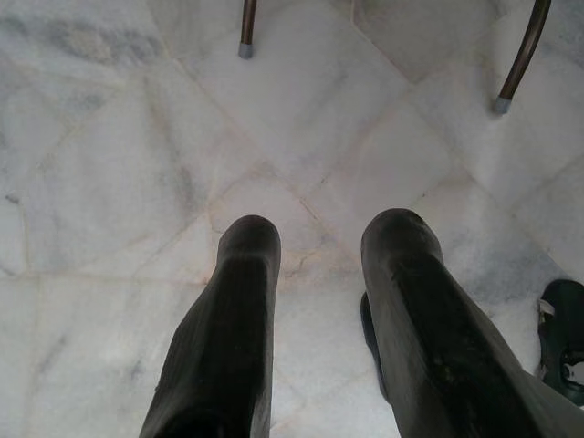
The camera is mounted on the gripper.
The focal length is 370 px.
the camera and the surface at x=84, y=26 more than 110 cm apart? no
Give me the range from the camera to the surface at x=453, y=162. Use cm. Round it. about 61 cm
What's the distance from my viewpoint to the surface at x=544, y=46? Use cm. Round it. about 62 cm
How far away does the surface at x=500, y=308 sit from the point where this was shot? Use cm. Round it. about 59 cm
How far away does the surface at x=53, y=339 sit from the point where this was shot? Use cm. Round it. about 67 cm
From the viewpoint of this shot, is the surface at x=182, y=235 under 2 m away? yes
